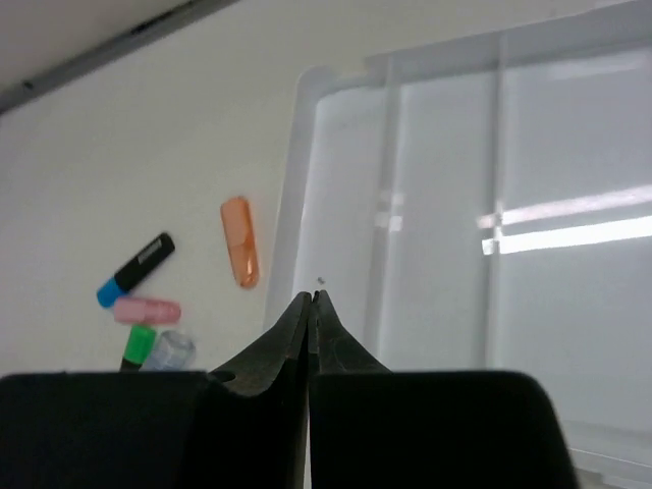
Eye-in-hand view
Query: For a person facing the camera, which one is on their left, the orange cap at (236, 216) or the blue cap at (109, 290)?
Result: The orange cap
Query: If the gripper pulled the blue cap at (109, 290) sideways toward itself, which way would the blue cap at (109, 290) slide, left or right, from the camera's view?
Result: Right
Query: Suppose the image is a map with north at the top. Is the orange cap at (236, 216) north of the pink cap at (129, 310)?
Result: Yes
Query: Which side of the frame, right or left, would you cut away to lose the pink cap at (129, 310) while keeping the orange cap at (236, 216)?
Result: Left
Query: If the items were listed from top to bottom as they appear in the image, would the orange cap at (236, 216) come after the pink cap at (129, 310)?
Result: No
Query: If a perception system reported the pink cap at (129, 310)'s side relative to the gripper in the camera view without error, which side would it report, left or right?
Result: Left
